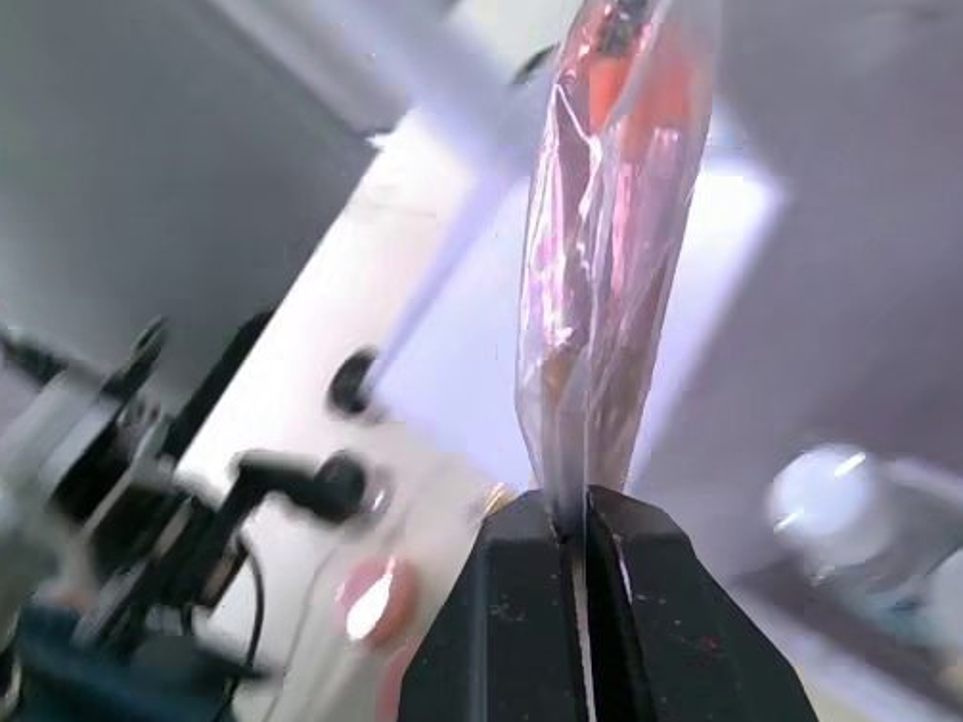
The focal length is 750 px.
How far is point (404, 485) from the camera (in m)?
0.493
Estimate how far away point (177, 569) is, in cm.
34.2
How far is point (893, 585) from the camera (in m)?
0.181
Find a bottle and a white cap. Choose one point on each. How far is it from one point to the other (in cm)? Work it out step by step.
Bottle: pixel (866, 552), depth: about 17.3 cm
White cap: pixel (828, 500), depth: about 16.9 cm
Gap across the image: about 1.6 cm
Depth gap = 17.3 - 16.9 = 0.4 cm
Total distance = sqrt(gap across the image^2 + depth gap^2) = sqrt(1.6^2 + 0.4^2) = 1.6 cm
